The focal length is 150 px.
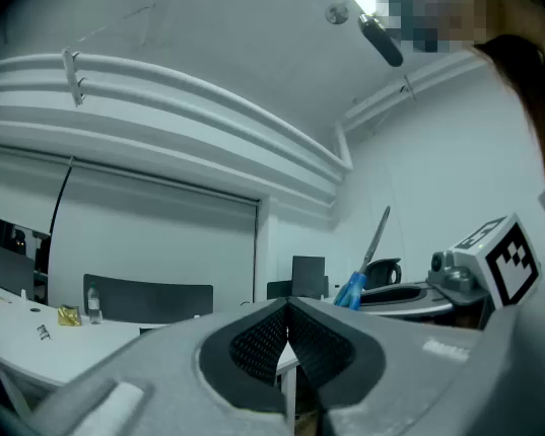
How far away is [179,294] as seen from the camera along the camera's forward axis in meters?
0.83

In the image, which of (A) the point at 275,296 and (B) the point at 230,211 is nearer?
(A) the point at 275,296

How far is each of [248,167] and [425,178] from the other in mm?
1889

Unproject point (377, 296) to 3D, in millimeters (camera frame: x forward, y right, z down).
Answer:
(141, 120, 92)

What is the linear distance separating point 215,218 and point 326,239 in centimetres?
134.0

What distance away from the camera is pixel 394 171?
1480 mm

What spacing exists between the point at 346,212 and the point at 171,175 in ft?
6.64

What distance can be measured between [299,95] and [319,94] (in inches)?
9.86

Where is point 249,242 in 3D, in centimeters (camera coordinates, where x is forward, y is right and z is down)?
(149.2, -23.1, 24.3)

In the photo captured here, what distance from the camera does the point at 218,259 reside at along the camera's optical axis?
1.30 m

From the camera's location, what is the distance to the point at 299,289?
1.10 meters

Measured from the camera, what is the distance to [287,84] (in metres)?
1.52

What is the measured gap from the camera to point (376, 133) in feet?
5.72

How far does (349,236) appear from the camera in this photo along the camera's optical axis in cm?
182.2

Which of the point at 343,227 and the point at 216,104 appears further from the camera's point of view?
the point at 343,227

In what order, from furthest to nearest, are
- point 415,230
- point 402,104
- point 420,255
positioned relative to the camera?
point 402,104 → point 415,230 → point 420,255

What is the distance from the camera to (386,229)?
1.46m

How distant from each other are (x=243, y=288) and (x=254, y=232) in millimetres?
552

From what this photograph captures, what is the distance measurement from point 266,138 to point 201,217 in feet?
2.80

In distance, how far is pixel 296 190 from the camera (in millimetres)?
1792

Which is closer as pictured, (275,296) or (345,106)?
(275,296)

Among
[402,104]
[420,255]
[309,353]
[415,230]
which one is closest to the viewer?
[309,353]

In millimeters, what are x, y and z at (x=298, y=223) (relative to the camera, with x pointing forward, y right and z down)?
(1672, 291, 61)
